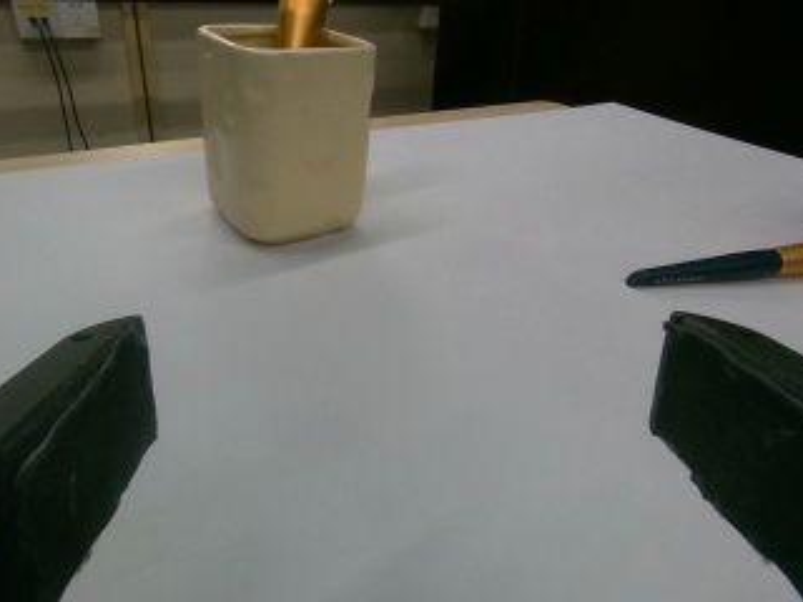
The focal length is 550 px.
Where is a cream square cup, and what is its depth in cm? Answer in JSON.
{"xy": [284, 94], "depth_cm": 27.1}
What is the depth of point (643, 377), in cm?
24.6
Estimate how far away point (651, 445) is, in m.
0.211
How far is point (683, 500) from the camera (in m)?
0.190
